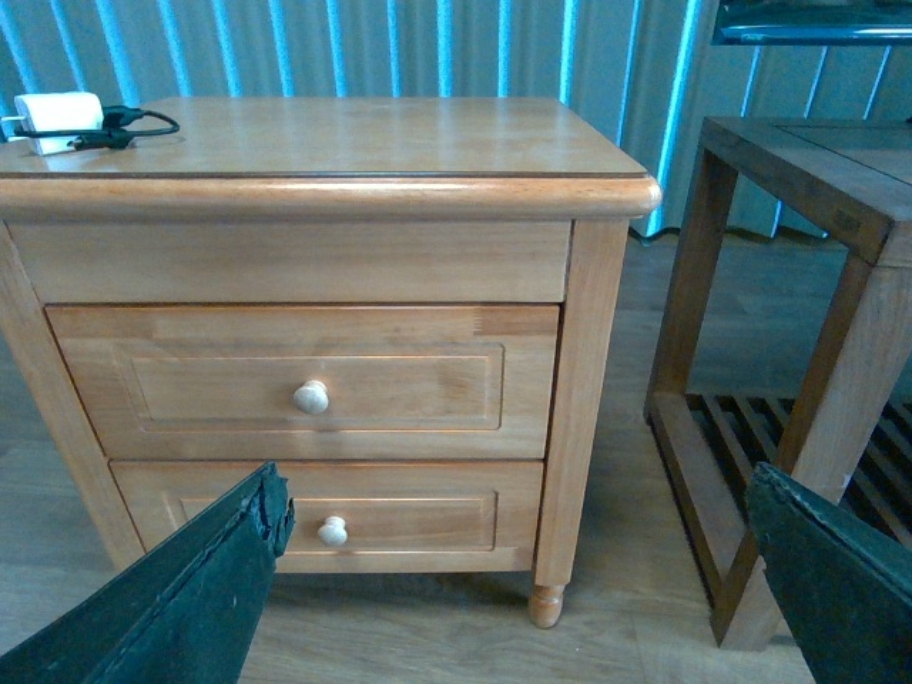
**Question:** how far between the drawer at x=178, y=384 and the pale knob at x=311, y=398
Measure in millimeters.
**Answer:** About 105 mm, straight-line.

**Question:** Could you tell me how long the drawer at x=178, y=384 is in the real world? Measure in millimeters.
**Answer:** Around 362 mm, longest side.

